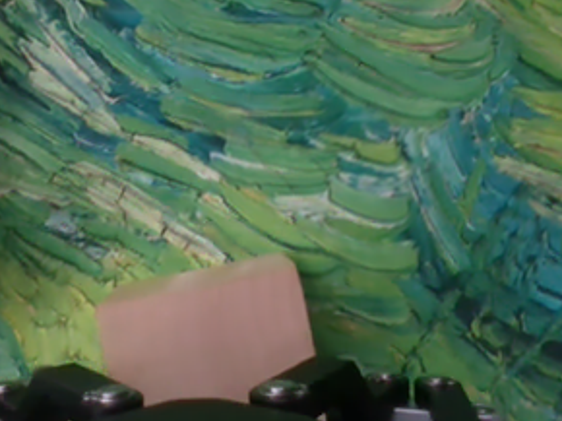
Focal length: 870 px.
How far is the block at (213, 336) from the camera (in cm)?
24.6
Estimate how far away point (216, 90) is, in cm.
31.5
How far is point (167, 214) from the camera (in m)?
0.312
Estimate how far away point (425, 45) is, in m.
0.316
